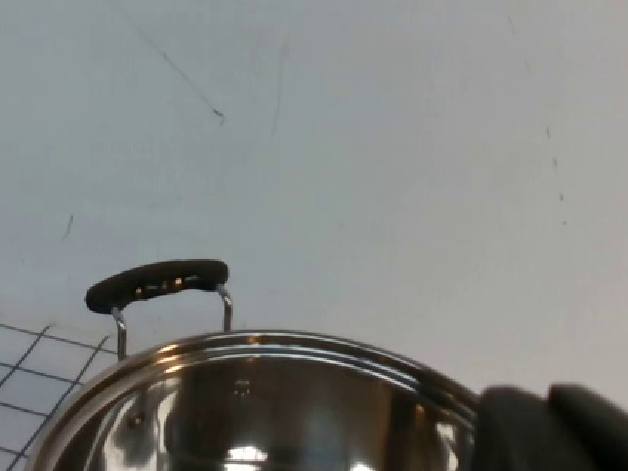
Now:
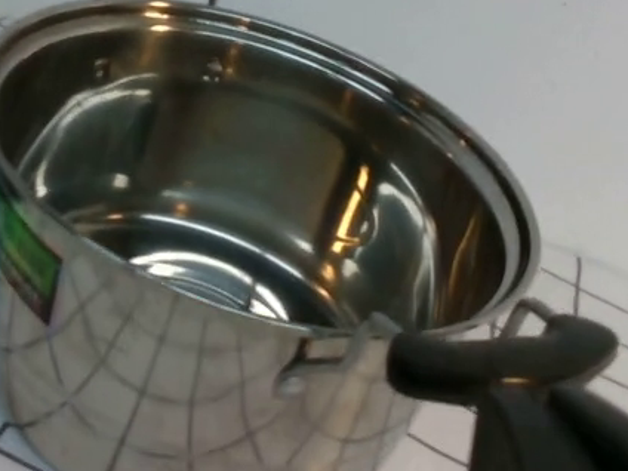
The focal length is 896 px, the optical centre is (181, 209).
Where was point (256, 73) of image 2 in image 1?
[282, 377]
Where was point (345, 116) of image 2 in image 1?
[376, 402]
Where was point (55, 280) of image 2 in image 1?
out of view
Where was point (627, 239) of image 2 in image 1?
out of view
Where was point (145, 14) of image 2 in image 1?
[164, 358]
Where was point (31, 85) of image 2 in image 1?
[71, 467]
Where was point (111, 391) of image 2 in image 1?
out of view
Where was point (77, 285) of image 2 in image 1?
out of view
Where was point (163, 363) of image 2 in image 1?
out of view
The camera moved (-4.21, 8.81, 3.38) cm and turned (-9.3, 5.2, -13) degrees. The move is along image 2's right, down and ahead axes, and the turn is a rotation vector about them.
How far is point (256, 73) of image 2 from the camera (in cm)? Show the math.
Same point in image 1: (282, 377)
Lens distortion: small
With the camera's turn undone = (282, 377) rotated by (9.3, -5.2, 13) degrees = (177, 239)
Disparity in y = 239 - 73 = 166 px
Pixels from centre = 239 - 209 = 30 px
Depth = (focal length * move down - pixels from centre * move ahead) / disparity = (896 * 8.81 - 30 * 3.38) / 166 = (7893.76 - 101.4) / 166 = 7792.36 / 166 = 46.9 cm
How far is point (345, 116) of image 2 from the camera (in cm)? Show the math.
Same point in image 1: (376, 402)
Lens distortion: small
With the camera's turn undone = (376, 402) rotated by (9.3, -5.2, 13) degrees = (259, 281)
Disparity in y = 281 - 116 = 165 px
Pixels from centre = 281 - 209 = 72 px
Depth = (focal length * move down - pixels from centre * move ahead) / disparity = (896 * 8.81 - 72 * 3.38) / 165 = (7893.76 - 243.36) / 165 = 7650.4 / 165 = 46.4 cm
